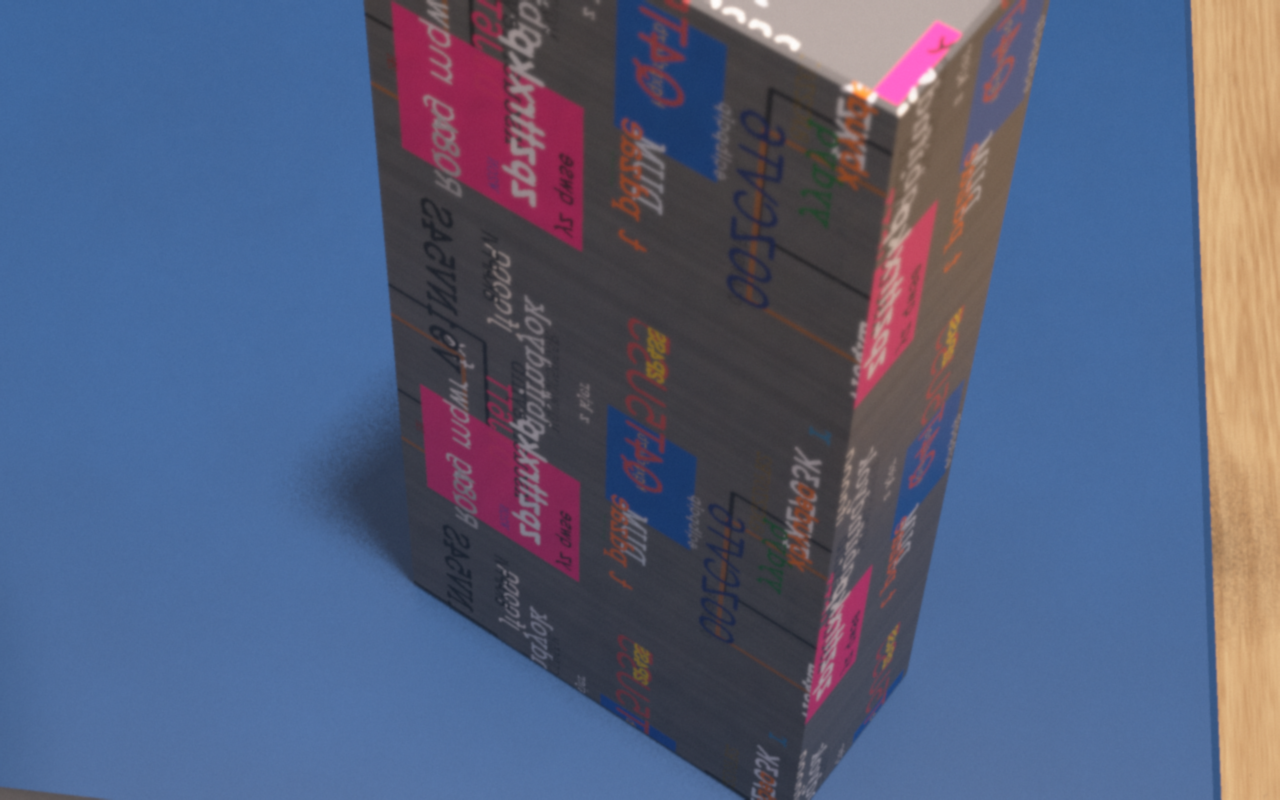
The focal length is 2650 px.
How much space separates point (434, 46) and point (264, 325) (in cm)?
17.7

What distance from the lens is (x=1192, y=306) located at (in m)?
0.55

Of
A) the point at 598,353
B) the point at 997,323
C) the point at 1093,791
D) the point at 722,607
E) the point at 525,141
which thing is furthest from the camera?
the point at 997,323

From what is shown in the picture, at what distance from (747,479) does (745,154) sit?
0.07m

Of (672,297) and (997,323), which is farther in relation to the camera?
(997,323)

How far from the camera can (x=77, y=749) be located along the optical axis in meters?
0.48

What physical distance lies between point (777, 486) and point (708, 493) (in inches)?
0.69

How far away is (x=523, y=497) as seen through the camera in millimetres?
452

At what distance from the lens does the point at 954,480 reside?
522 mm

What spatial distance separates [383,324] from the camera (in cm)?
54.1

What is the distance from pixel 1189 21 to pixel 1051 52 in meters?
0.03

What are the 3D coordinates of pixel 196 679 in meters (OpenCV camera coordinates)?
(-0.082, 0.052, 0.492)

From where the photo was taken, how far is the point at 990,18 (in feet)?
1.09

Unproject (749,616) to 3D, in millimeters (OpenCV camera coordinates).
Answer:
(18, 35, 431)

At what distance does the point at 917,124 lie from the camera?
1.079 feet

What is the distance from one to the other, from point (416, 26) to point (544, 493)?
0.10 meters

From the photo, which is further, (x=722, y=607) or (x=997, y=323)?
(x=997, y=323)

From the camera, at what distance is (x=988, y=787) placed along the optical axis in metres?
0.48

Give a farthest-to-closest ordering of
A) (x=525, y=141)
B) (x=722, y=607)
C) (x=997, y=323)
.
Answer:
(x=997, y=323)
(x=722, y=607)
(x=525, y=141)

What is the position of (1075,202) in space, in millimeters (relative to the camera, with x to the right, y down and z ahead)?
(93, -42, 564)

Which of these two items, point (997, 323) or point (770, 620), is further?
point (997, 323)

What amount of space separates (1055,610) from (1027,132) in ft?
0.40

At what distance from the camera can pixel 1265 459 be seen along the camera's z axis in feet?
4.58
